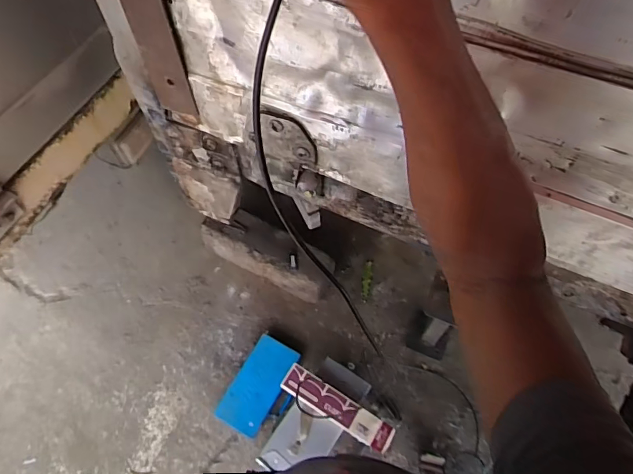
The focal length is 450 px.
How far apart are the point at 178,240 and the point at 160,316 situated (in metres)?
0.357

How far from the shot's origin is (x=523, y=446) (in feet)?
0.872

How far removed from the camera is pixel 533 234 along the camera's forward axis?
1.052ft

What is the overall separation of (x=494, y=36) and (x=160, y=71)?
1.135 ft

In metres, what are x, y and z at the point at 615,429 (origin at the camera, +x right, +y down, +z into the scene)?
(0.170, 0.109, 0.256)

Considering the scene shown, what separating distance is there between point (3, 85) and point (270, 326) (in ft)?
3.871

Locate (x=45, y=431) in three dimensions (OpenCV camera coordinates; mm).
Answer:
(-886, 636, 1491)

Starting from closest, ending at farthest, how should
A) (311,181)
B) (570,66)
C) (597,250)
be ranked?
(570,66) → (597,250) → (311,181)

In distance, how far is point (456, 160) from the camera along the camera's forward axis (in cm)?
26.0

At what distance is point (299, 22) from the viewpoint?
0.389m

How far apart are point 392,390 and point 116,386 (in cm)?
92.1

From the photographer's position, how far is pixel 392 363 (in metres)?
1.561

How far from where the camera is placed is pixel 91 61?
701mm

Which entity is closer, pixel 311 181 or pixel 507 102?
pixel 507 102

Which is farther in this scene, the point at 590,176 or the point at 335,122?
the point at 335,122

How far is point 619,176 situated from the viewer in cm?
37.4

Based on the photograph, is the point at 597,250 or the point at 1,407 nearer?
the point at 597,250

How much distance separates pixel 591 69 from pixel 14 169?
2.342 feet

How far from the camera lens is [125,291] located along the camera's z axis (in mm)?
1662

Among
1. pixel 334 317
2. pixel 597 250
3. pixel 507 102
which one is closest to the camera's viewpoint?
pixel 507 102

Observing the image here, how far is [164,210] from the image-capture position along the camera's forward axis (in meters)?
1.881

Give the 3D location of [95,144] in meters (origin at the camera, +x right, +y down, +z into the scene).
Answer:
(-0.379, -0.158, 0.783)

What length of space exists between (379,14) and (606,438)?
255 millimetres
